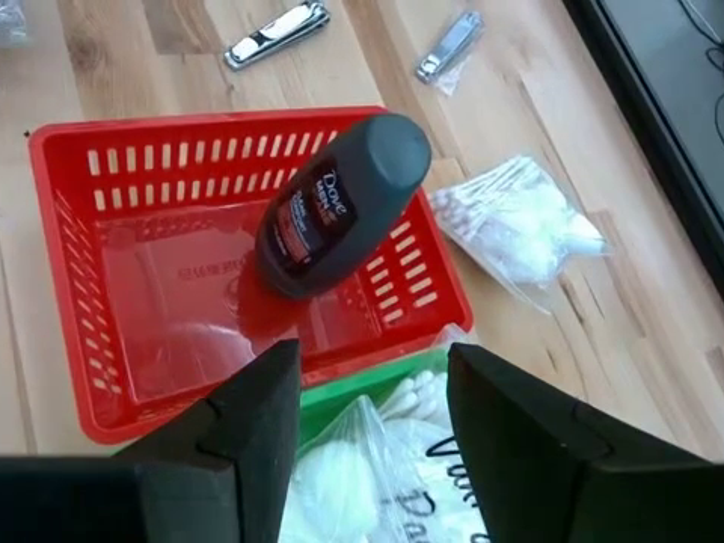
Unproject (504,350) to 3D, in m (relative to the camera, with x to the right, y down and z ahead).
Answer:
(0.081, 0.045, 0.287)

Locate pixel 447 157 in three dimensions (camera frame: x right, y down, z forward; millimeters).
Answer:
(54, -73, 320)

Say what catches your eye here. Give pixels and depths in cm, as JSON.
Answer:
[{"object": "red tray", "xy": [118, 303], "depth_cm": 20.7}, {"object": "white sachet", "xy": [358, 454], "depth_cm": 17.0}, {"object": "dark bottle", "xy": [335, 204], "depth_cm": 16.7}]

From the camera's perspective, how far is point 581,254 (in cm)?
29.3

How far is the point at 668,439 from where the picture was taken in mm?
315

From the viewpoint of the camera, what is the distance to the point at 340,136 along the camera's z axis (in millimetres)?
162

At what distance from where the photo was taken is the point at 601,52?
425 millimetres

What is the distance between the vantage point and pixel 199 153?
0.21 meters

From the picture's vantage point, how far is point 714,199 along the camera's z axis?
389 mm

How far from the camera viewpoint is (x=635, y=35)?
227.9 cm

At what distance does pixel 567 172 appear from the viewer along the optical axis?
0.36 m

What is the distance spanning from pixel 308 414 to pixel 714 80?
292.5 cm

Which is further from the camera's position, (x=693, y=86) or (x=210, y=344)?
(x=693, y=86)

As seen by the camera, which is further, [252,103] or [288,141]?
[252,103]

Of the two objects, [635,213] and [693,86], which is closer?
[635,213]

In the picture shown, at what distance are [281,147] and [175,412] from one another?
0.12m

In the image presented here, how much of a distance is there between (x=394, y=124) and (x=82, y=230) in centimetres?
13.7

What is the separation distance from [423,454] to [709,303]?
1.021 feet
